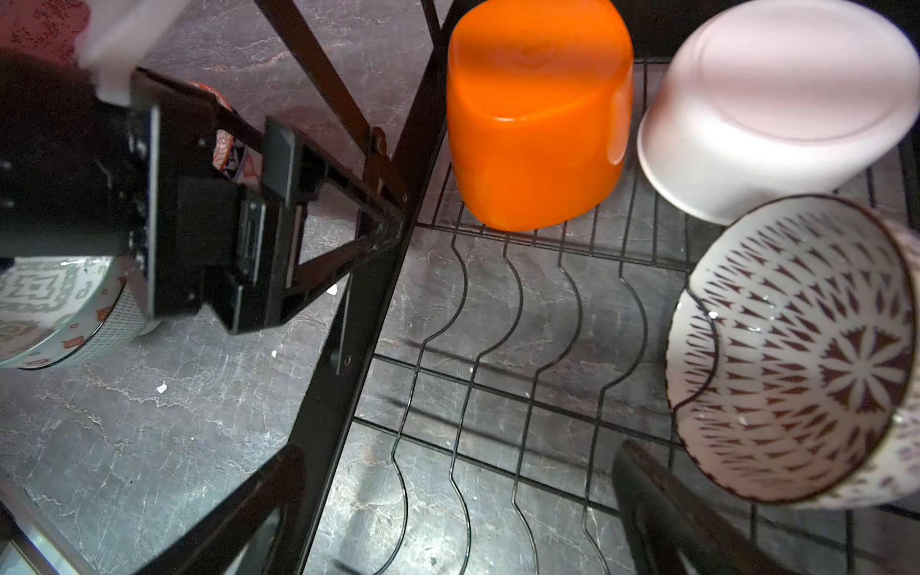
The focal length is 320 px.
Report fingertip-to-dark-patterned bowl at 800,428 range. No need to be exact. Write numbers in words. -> Sixteen centimetres.
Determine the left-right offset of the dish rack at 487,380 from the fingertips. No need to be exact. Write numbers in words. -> Two centimetres to the right.
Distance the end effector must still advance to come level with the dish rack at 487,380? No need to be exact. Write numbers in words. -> Ten centimetres.
